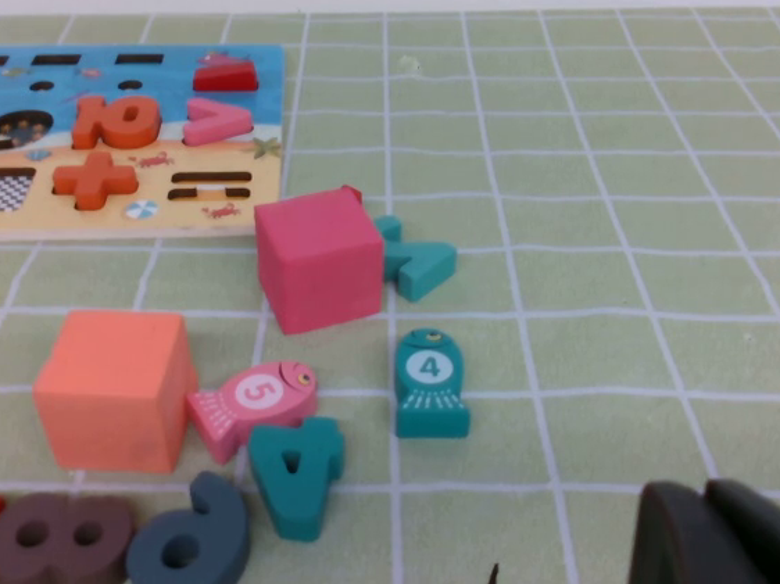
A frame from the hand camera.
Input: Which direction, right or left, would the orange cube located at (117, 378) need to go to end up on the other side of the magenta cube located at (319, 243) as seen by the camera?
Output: right
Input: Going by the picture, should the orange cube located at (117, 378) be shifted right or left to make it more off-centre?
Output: left
